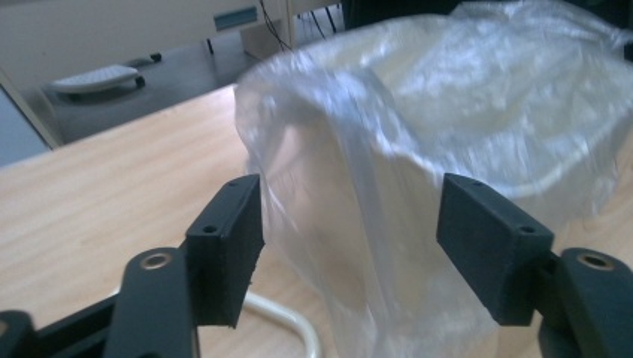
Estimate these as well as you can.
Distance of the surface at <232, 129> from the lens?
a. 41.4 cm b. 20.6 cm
a.
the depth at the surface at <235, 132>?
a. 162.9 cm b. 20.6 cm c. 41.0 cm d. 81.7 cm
c.
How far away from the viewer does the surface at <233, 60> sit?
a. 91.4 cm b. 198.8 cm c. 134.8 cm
b.
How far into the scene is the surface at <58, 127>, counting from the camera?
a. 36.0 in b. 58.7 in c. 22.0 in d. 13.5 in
b.
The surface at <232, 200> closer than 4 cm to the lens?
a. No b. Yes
a.
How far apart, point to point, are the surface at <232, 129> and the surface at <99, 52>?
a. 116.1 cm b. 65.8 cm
a.
